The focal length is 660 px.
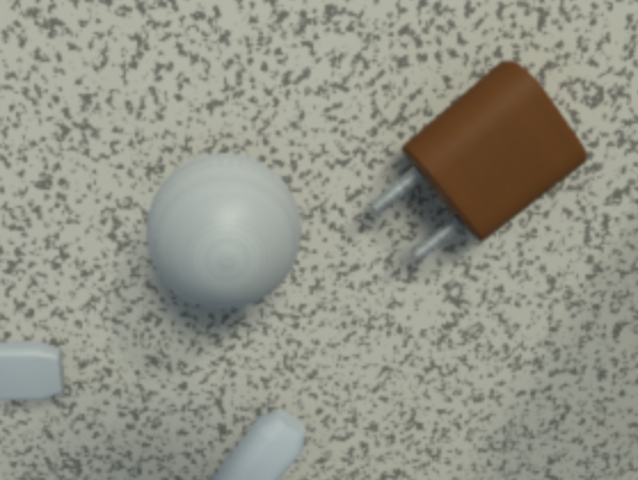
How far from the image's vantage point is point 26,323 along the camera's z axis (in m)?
0.19

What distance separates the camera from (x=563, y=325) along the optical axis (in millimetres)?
220

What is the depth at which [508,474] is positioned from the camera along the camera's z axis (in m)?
0.24

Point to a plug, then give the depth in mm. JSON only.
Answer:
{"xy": [264, 451], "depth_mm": 203}

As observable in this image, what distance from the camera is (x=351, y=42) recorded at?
6.99 inches

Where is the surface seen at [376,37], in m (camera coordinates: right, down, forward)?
(0.014, -0.052, 0.178)

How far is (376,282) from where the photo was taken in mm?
204

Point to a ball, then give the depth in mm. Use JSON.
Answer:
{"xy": [222, 232], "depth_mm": 149}

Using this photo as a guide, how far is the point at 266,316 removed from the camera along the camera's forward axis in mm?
201

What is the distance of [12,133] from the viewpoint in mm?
169

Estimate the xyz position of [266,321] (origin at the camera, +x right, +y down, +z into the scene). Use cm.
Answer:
(-1.7, 2.5, 20.2)

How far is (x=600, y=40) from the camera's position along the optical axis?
0.621 ft

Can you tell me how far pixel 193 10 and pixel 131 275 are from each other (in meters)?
0.07
